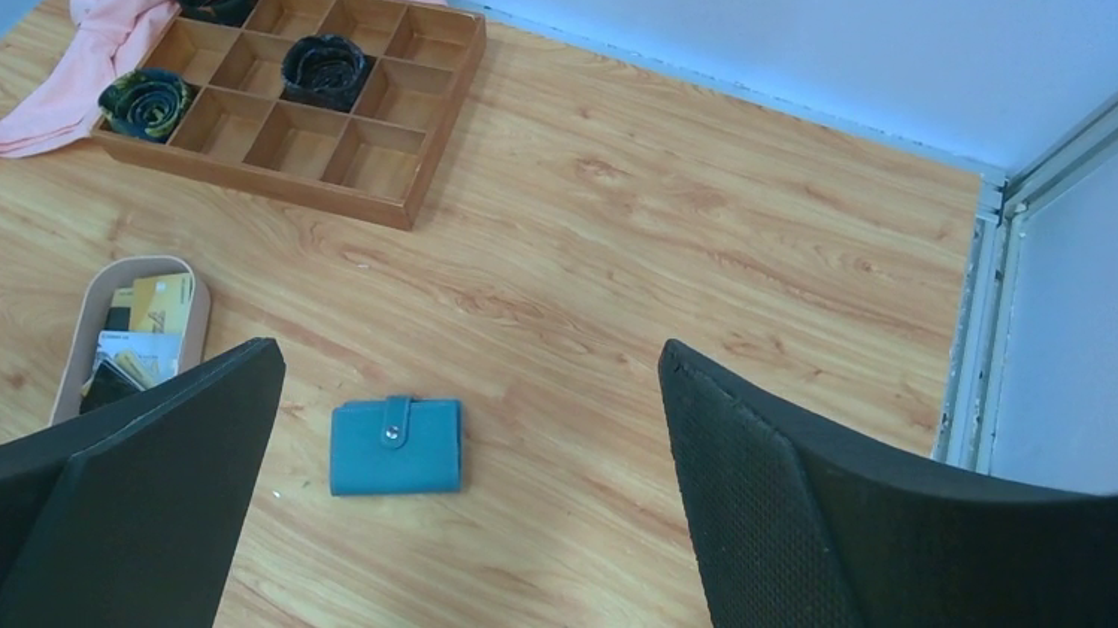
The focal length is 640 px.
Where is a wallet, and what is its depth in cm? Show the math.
Pixel: (396, 433)
Endpoints: (330, 445), (460, 445)
Size in the image = 460 − 330 = 130 px
Physical size ≈ 10.7 cm
Distance = focal length × physical size / size in the image = 640 × 10.7 / 130 = 52.7 cm
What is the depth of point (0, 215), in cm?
67.0
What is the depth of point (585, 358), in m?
0.576
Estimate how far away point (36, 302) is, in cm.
62.2
